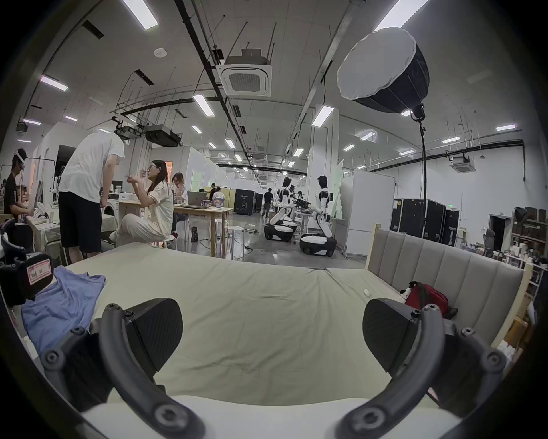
The nearer to the camera, of the spot at pixel <375, 157> and the spot at pixel <157, 227>, is the spot at pixel <157, 227>.
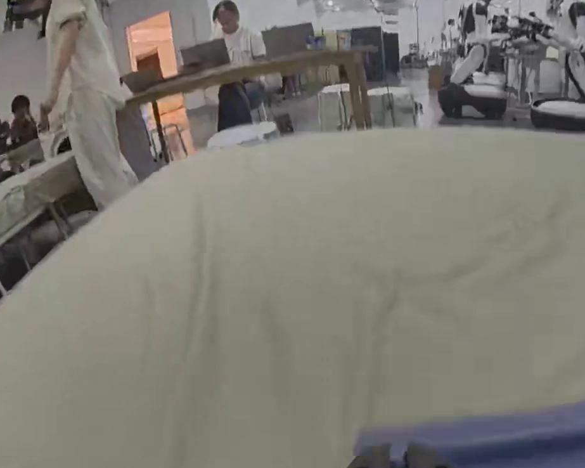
The nearer to the camera, of the spot at pixel <395, 164> and the spot at pixel <243, 274>, is the spot at pixel <243, 274>.
